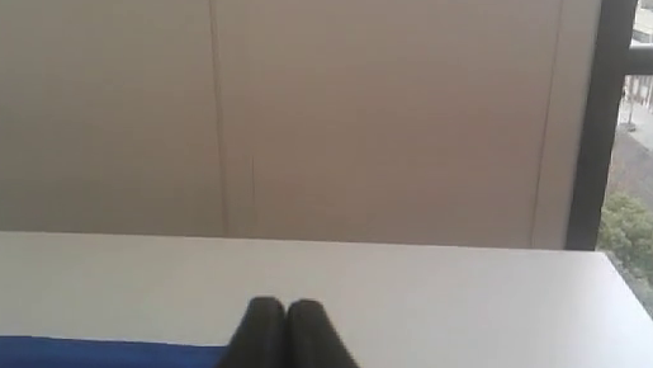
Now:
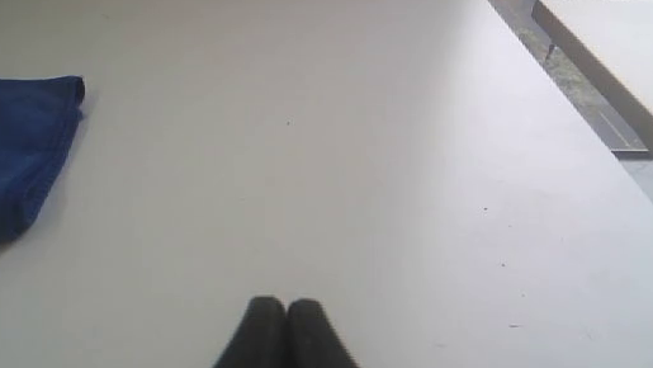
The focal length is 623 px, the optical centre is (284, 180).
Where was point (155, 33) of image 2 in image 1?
[302, 294]
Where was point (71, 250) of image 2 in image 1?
out of view
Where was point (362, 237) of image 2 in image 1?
out of view
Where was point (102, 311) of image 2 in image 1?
out of view
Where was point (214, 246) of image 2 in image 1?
out of view
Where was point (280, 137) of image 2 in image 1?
out of view
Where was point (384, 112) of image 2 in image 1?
out of view
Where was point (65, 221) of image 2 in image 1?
out of view
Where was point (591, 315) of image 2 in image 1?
out of view
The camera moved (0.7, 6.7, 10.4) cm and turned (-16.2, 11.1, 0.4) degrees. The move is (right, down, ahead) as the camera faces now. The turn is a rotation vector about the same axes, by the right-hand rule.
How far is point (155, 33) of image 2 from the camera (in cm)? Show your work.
In image 1: (302, 294)
Lens distortion: small
Corrected for the turn = (302, 294) rotated by (16.2, -11.1, -0.4) degrees = (180, 116)
Shift in y = 116 - 33 = 83 px
Pixels from centre = 116 - 180 = -64 px
Depth = (focal length * move down - pixels from centre * move ahead) / shift = (623 * 6.7 - (-64) * 10.4) / 83 = (4174.1 - (-665.6)) / 83 = 4839.7 / 83 = 58.3 cm
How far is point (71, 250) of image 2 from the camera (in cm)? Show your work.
In image 1: out of view, so can't triangulate
Depth by eye ≈ 35.3 cm
